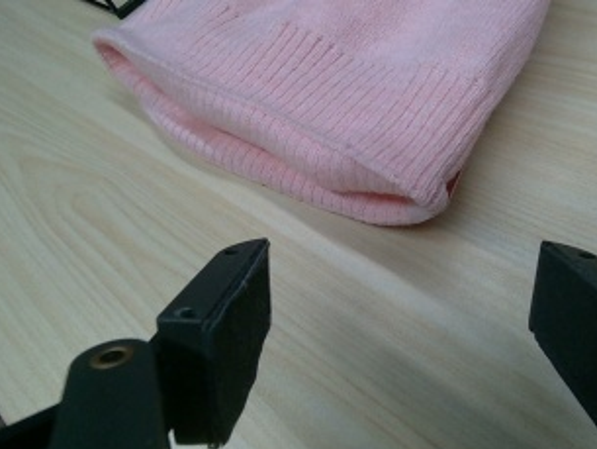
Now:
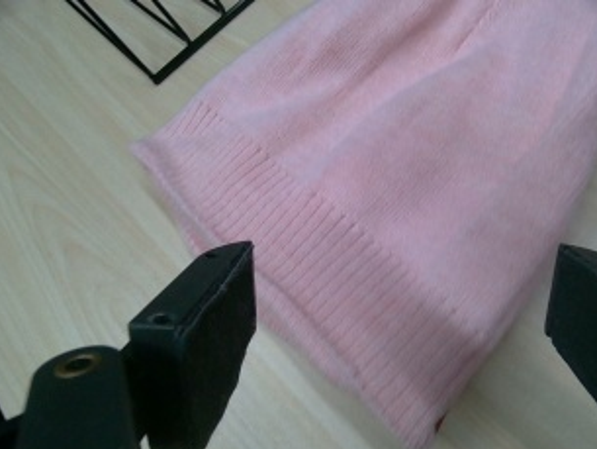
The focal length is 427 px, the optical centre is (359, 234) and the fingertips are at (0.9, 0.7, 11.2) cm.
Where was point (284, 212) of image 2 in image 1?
[259, 45]
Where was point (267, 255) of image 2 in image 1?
[242, 85]
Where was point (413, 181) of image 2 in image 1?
[391, 0]
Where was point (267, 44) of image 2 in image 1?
out of view
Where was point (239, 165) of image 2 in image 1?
[208, 21]
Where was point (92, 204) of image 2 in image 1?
[53, 122]
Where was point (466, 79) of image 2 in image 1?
out of view
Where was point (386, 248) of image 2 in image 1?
[368, 61]
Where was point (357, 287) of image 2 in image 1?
[342, 91]
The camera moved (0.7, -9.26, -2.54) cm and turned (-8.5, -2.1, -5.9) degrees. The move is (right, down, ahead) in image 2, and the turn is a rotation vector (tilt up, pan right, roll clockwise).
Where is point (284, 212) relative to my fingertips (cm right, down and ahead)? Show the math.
Match in image 1: (259, 45)
Lens distortion: small
Corrected for the turn = (259, 45) rotated by (8.5, 2.1, 5.9) degrees = (293, -44)
Parallax in y = -44 − 212 = -256 px
Pixels from centre = -44 − 234 = -278 px
Depth = (focal length × move down − pixels from centre × move ahead) / parallax = (427 × (-9.26) − (-278) × (-2.54)) / (-256) = (-3954.02 − 706.12) / (-256) = -4660.14 / (-256) = 18.2 cm
Right of the camera = (x − centre x) × depth / focal length = (284 − 359) × 18.2 / 427 = -3.2 cm
Down from the camera = (y − centre y) × depth / focal length = (212 − 234) × 18.2 / 427 = -0.9 cm
Offset = (right, down, depth) − fingertips = (-3.2, -0.9, 18.2) − (0.9, 0.7, 11.2) = (-4.1, -1.6, 7.0) cm
Would closing now pinch that exact spot? no
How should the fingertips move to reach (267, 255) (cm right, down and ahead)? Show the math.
Match in image 1: (242, 85)
Lens distortion: small
Corrected for the turn = (242, 85) rotated by (8.5, 2.1, 5.9) degrees = (271, 0)
Parallax in y = 0 − 255 = -255 px
Pixels from centre = 0 − 234 = -234 px
Depth = (focal length × move down − pixels from centre × move ahead) / parallax = (427 × (-9.26) − (-234) × (-2.54)) / (-255) = (-3954.02 − 594.36) / (-255) = -4548.38 / (-255) = 17.8 cm
Right of the camera = (x − centre x) × depth / focal length = (267 − 359) × 17.8 / 427 = -3.8 cm
Down from the camera = (y − centre y) × depth / focal length = (255 − 234) × 17.8 / 427 = 0.9 cm
Offset = (right, down, depth) − fingertips = (-3.8, 0.9, 17.8) − (0.9, 0.7, 11.2) = (-4.7, 0.2, 6.6) cm
Would closing now pinch that exact spot? no
